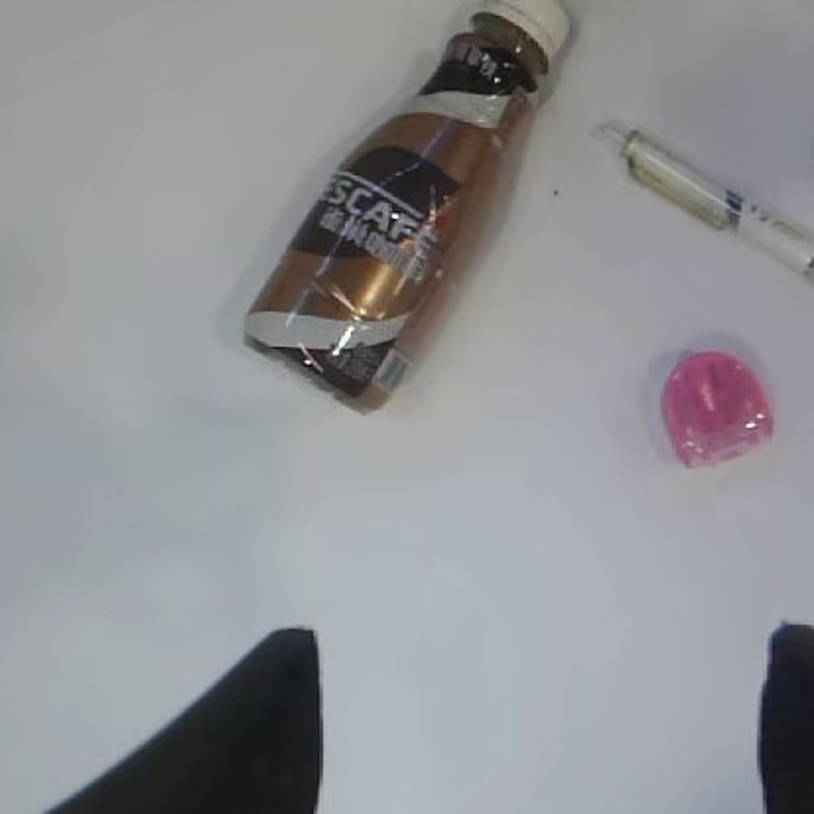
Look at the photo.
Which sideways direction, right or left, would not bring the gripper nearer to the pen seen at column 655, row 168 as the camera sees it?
left
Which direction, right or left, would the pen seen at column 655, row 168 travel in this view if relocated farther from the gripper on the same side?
right
